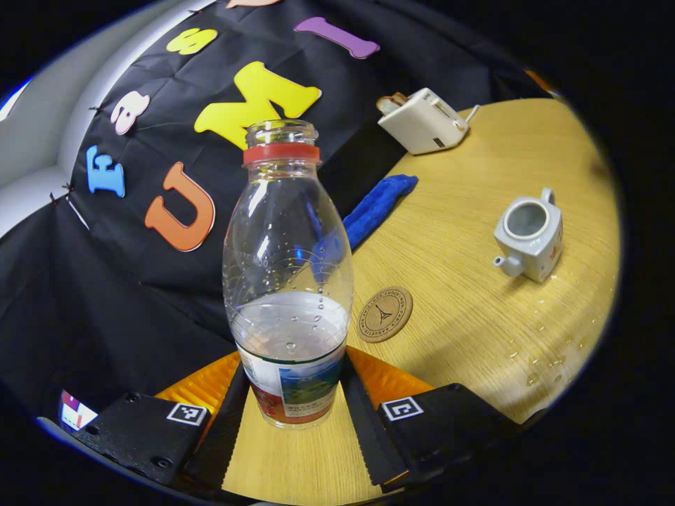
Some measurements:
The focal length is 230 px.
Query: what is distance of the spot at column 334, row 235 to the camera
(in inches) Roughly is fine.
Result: 4 in
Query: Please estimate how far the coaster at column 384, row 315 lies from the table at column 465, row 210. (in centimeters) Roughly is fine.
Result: 22 cm
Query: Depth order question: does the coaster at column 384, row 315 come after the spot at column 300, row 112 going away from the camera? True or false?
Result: False
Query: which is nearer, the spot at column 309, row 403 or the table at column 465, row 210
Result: The spot at column 309, row 403
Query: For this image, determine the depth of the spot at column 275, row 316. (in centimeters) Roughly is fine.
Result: 8 cm
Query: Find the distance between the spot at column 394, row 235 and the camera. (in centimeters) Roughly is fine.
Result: 43 cm
